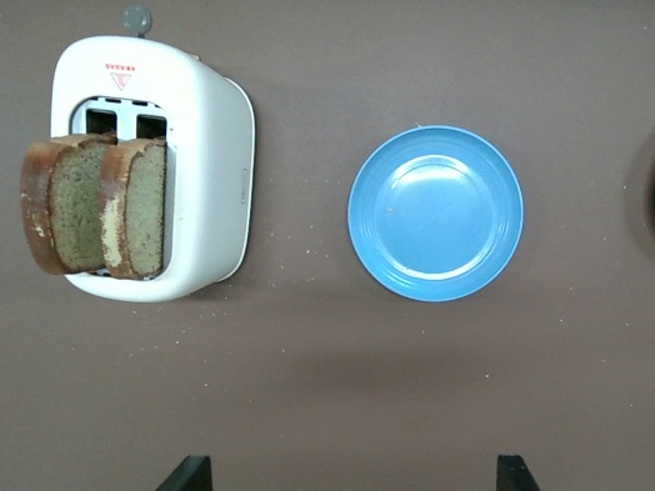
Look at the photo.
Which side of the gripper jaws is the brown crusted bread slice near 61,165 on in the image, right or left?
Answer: Left.
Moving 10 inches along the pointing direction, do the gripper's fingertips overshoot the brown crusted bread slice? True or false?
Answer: True.
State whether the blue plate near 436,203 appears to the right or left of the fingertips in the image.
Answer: Right.
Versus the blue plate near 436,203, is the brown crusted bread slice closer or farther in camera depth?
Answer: Closer.
